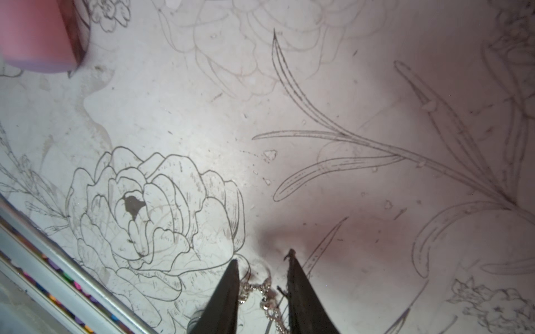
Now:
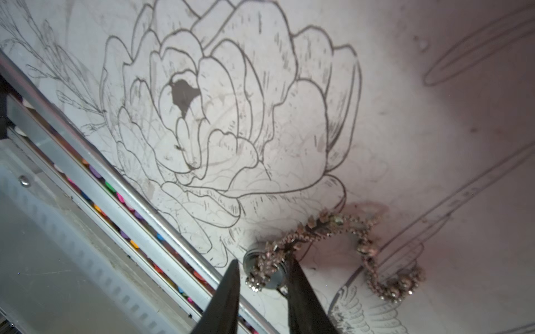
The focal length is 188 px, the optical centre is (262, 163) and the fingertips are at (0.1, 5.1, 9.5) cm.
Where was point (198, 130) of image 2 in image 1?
[145, 228]
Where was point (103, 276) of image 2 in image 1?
out of view
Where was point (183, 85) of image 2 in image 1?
[133, 199]
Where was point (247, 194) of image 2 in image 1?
[185, 272]
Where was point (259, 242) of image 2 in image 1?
[198, 309]
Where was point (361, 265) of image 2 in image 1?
[269, 317]
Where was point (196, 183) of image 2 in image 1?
[145, 267]
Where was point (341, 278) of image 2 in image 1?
[261, 329]
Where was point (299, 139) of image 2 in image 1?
[214, 232]
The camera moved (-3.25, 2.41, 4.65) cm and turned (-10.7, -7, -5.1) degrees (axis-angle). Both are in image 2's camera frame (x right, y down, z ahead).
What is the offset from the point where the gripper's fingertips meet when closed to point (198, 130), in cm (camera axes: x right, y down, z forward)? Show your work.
In image 1: (145, 228)
Lens distortion: small, but non-square pixels can throw off triangulation
Depth by eye ≈ 9.2 cm
Right of the camera = (x - centre x) * depth / focal length = (198 - 262) * 9.2 / 188 = -3.1 cm
Down from the camera = (y - centre y) * depth / focal length = (130 - 163) * 9.2 / 188 = -1.6 cm
Offset = (right, down, depth) - fingertips = (-3.1, -1.6, 9.2) - (0.1, 5.1, 9.5) = (-3.2, -6.7, -0.3) cm
Between the fingers? no
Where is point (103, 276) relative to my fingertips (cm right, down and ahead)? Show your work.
In image 1: out of view, so can't triangulate
Depth by eye ≈ 17.2 cm
Right of the camera ≈ -14.6 cm
Down from the camera ≈ 9.7 cm
Offset = (right, down, depth) - fingertips = (-14.6, 9.7, 17.2) - (0.1, 5.1, 9.5) = (-14.7, 4.6, 7.7) cm
Between the fingers? no
